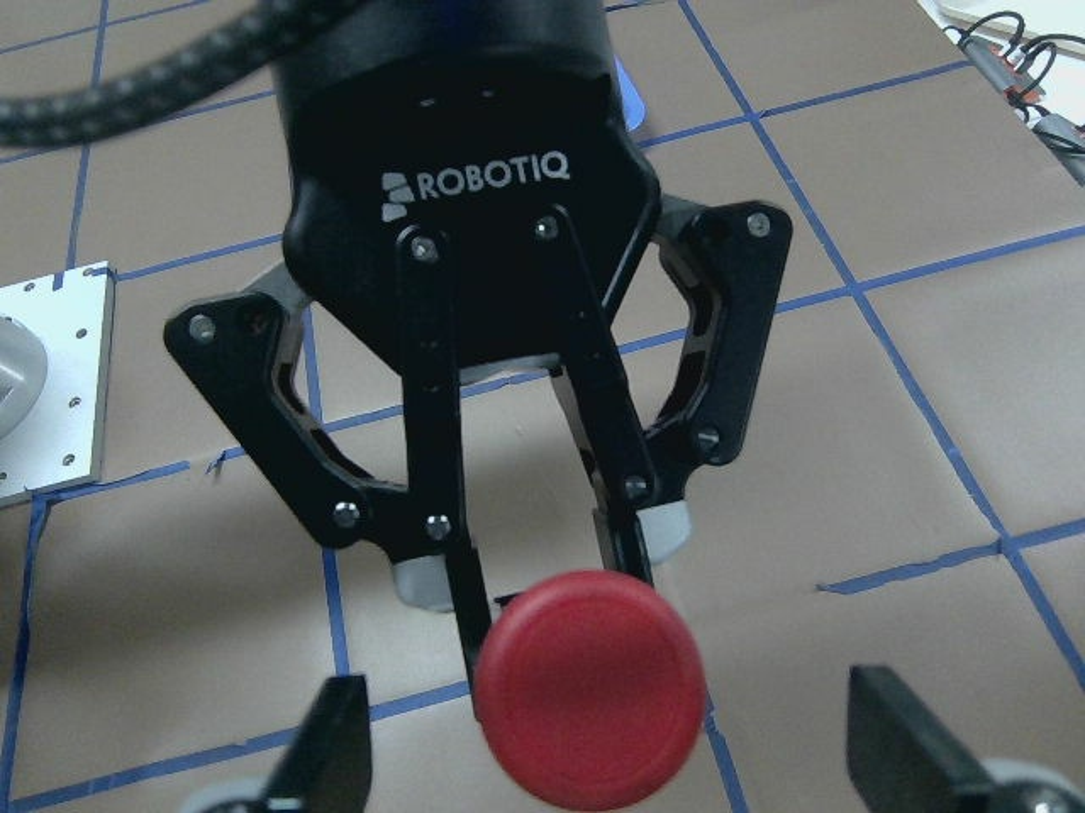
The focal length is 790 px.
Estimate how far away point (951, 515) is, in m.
0.571
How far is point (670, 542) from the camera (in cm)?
17.5
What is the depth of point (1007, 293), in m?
0.663
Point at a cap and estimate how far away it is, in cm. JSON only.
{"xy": [587, 681], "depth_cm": 13.1}
